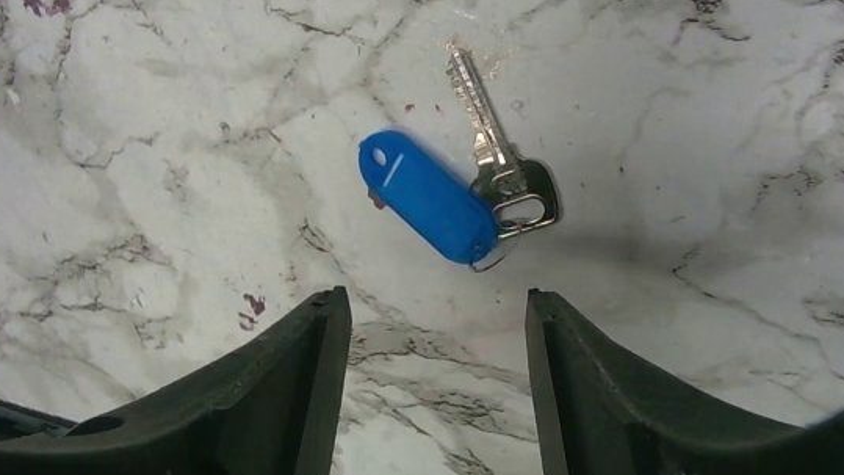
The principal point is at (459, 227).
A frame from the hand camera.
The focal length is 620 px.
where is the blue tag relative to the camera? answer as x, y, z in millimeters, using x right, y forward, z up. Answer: [-17, 180, 16]
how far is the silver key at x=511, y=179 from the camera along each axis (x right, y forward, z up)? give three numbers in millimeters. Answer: [14, 168, 13]
